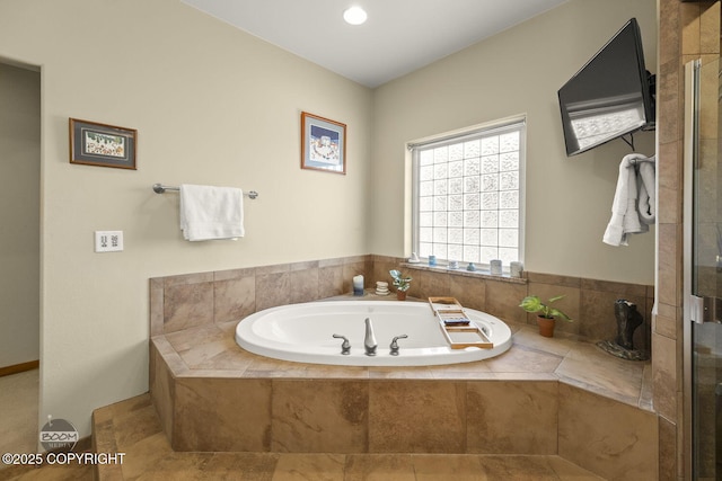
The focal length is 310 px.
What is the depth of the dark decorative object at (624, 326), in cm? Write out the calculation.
Endpoints: (621, 299), (622, 358)
Actual span ≈ 32.3 cm
Span in the image = √((622 − 621)² + (358 − 299)²) = 59 px
Distance from the camera = focal length × actual span ÷ span in the image = 310 × 32.3 ÷ 59 = 169.7 cm
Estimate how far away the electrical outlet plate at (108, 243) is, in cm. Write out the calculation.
Endpoints: (94, 241), (123, 241)
Actual span ≈ 16.6 cm
Span in the image = 123 − 94 = 29 px
Distance from the camera = focal length × actual span ÷ span in the image = 310 × 16.6 ÷ 29 = 177.4 cm
